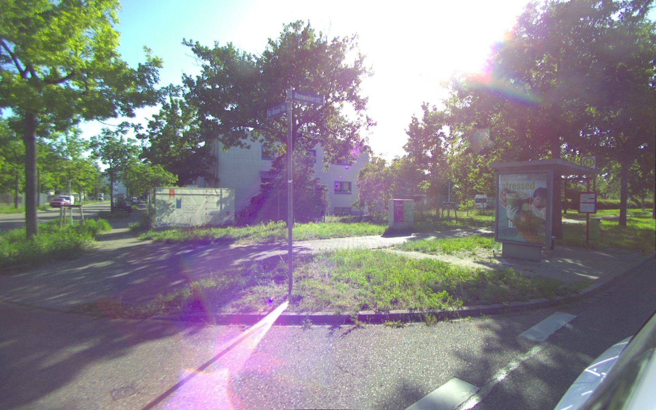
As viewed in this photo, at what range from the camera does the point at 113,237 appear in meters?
11.3

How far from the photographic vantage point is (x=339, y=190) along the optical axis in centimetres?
3324

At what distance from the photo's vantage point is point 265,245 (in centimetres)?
949

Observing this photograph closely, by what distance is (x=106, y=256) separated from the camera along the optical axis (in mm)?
7918

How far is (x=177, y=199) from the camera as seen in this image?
14.2m

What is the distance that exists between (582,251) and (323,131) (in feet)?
30.9

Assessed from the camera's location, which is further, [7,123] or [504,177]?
[7,123]

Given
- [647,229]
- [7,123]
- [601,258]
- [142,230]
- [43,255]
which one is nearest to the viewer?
[43,255]

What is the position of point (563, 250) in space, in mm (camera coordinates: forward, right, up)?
(10193, 7223, -1428)

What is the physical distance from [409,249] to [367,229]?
4.36 meters

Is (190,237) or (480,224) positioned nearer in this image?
(190,237)

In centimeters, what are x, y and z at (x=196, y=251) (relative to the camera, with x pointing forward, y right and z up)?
(838, -313, -121)

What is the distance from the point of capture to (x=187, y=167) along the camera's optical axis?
2621 centimetres

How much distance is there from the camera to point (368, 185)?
24863 mm

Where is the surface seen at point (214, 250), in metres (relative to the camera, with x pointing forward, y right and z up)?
(8.64, -2.79, -1.21)

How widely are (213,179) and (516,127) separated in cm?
2404

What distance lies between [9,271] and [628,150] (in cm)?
2694

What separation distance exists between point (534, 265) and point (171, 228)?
474 inches

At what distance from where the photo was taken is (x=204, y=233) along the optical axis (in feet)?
35.9

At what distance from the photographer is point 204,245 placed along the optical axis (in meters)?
9.12

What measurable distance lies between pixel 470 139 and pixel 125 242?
1380 cm

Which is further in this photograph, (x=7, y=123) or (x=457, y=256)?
(x=7, y=123)

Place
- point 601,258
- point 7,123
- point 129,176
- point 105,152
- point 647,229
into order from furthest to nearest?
point 105,152 → point 647,229 → point 129,176 → point 7,123 → point 601,258
